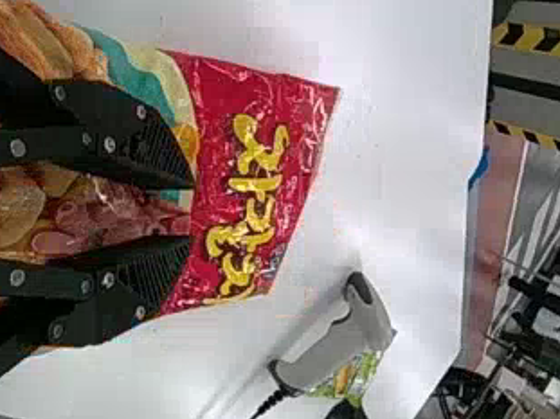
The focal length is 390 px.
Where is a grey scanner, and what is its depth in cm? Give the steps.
Location: (361, 333)
Edges: (292, 394), (378, 300)
Span in the image = √((378 − 292)² + (394 − 300)²) = 127 px
Physical span ≈ 14.4 cm
Distance from the camera = focal length × physical span / span in the image = 390 × 14.4 / 127 = 44.2 cm
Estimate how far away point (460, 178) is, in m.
0.63
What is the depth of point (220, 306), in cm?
34.8
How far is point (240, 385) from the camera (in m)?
0.42
